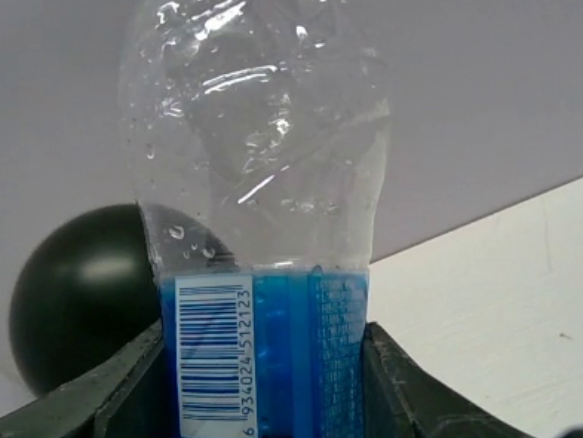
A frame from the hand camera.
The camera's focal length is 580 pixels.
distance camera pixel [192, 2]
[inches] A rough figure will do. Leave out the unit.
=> 7
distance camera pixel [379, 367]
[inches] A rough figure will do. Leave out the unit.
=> 4
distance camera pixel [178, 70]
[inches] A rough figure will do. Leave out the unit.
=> 7
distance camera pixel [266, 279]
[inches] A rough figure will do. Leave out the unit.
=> 5
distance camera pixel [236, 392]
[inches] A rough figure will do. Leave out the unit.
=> 5
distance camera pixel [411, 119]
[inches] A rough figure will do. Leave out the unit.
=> 21
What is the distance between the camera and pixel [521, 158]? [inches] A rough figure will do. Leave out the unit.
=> 23
